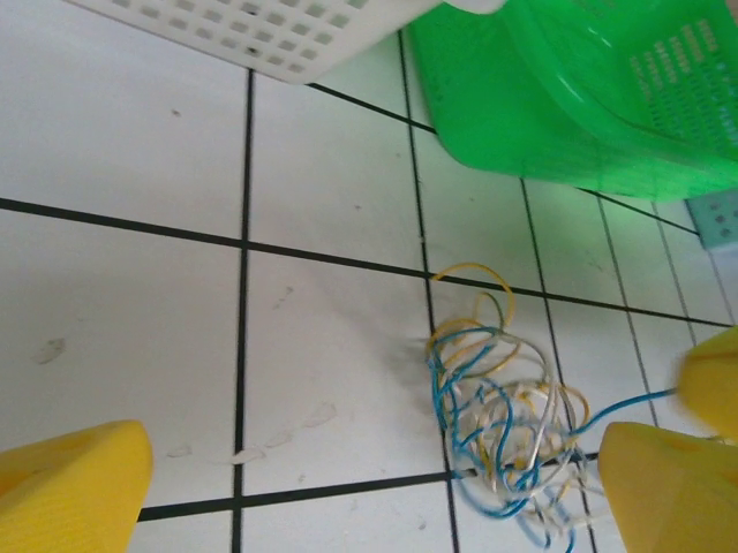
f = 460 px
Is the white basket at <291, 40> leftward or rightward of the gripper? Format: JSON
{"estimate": "left"}

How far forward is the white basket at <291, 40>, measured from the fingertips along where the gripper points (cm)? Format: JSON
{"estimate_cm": 14.8}

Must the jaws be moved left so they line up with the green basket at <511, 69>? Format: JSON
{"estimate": false}

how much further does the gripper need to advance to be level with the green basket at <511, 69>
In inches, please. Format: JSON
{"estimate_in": 6.7}

